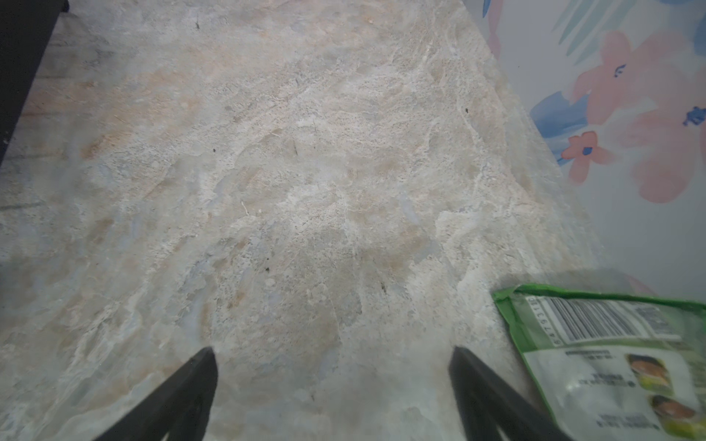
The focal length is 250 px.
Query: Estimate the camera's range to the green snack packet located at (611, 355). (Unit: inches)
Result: Depth: 5.1 in.
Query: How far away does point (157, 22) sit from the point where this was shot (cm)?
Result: 23.4 cm.
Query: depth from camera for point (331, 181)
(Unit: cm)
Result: I'd estimate 19.3 cm.
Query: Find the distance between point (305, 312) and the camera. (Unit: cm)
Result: Roughly 15.6 cm.
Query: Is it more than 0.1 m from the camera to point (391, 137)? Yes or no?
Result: yes
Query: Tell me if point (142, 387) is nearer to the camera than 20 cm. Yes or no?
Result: yes
